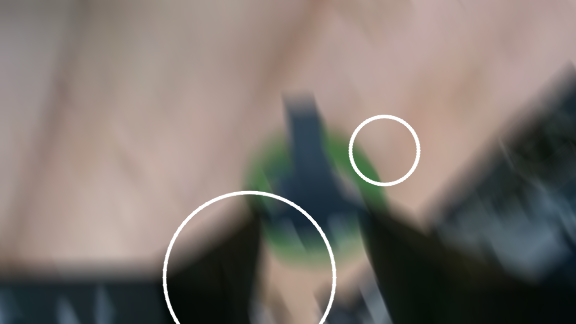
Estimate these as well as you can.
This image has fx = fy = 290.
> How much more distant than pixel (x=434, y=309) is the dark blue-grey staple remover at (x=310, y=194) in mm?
37 millimeters
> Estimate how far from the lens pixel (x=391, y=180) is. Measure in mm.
268 millimeters
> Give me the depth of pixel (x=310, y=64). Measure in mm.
214 millimeters
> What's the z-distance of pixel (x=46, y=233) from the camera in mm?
265 millimeters
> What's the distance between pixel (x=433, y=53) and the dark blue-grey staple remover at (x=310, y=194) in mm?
181 millimeters
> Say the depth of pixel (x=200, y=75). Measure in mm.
211 millimeters
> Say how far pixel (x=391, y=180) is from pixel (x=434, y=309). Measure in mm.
214 millimeters
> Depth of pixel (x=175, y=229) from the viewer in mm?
275 millimeters
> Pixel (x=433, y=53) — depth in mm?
218 millimeters
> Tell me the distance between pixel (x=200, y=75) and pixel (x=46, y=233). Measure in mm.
211 millimeters
